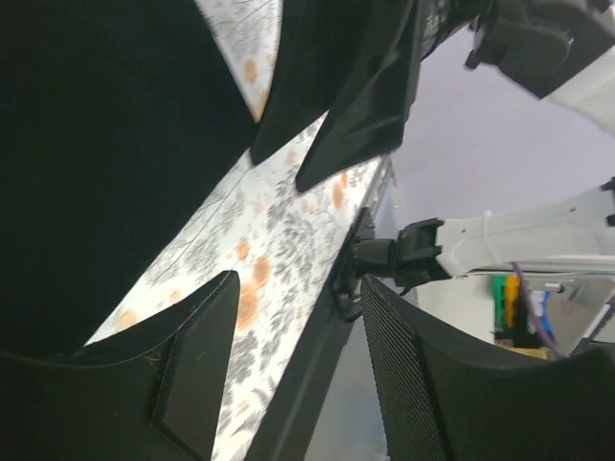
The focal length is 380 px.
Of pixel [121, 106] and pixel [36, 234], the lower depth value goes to pixel [36, 234].
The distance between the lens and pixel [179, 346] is 8.2 cm.
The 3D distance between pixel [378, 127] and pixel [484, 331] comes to 317.8 cm.
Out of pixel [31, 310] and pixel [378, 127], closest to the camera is pixel [31, 310].
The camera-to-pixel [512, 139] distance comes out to 68.7 cm.
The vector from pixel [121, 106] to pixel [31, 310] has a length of 12.5 cm.
